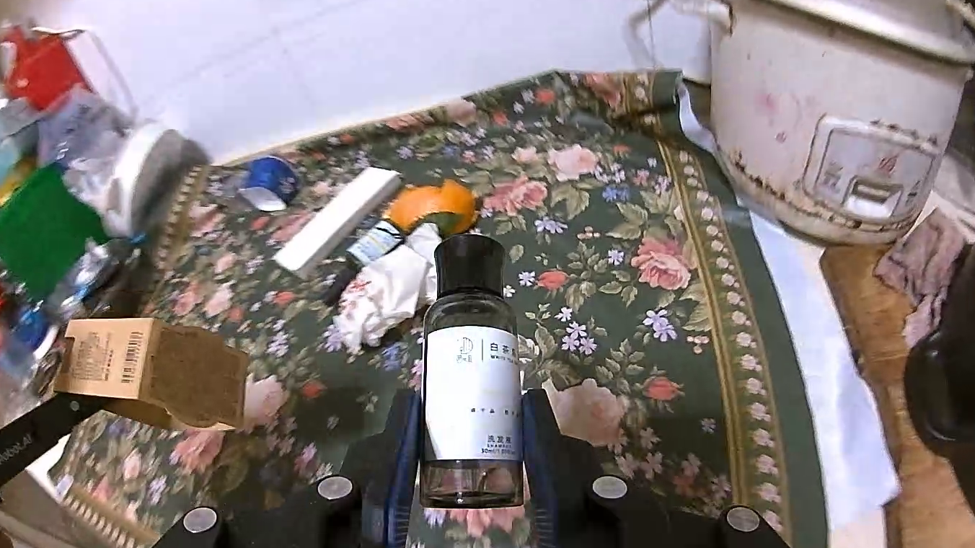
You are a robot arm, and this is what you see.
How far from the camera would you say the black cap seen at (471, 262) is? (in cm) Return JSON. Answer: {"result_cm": 12.7}
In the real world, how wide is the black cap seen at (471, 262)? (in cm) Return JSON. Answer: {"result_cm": 2.0}
